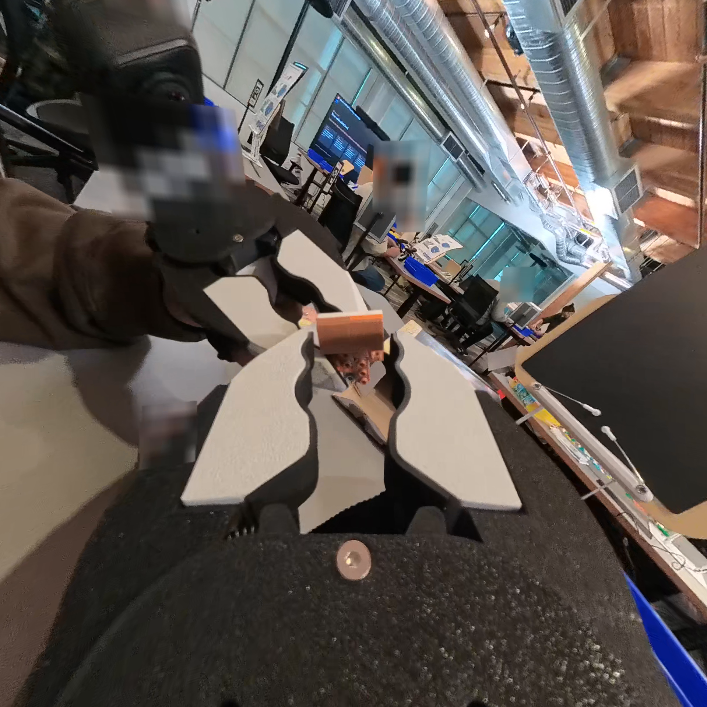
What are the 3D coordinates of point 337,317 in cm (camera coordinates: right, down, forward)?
(-0.8, -1.8, 14.4)

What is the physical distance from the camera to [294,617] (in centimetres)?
4.3

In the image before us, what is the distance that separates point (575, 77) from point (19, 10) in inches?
139.56

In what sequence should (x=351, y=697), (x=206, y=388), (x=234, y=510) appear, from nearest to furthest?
(x=351, y=697) → (x=234, y=510) → (x=206, y=388)

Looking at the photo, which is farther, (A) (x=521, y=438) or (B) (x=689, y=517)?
(B) (x=689, y=517)

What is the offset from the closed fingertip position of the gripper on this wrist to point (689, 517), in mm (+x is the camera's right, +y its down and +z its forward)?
(442, 225, 246)

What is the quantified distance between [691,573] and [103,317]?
6.768 feet

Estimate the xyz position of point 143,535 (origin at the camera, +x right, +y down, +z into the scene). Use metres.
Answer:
(-0.040, 0.034, 0.056)

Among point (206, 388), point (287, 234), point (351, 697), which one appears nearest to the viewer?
point (351, 697)

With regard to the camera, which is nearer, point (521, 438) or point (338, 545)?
point (338, 545)

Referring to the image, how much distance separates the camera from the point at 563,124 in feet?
9.74

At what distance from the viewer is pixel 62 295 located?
226 millimetres

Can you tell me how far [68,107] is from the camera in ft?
1.25

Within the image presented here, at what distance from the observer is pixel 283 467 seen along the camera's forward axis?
0.224ft

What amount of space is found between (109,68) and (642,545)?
183.7 centimetres

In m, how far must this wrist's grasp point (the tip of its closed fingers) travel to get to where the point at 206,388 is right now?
0.23

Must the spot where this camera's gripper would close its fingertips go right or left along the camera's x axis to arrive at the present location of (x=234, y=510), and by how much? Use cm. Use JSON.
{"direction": "left", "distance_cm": 2.4}

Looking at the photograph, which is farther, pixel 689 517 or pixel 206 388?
pixel 689 517

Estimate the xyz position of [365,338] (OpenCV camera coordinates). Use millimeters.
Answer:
(6, -7, 143)

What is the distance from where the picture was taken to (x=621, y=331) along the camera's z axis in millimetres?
507

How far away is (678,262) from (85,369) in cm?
85.1

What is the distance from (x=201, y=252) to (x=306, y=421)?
132mm

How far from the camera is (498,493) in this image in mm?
65

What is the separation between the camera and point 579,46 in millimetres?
2290

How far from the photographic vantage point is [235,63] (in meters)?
4.89

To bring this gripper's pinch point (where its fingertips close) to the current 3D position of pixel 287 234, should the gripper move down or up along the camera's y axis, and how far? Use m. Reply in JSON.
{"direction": "up", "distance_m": 0.064}

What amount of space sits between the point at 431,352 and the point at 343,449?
27.9 centimetres
